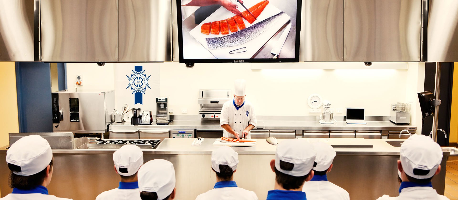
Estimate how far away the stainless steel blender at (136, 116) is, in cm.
556.2
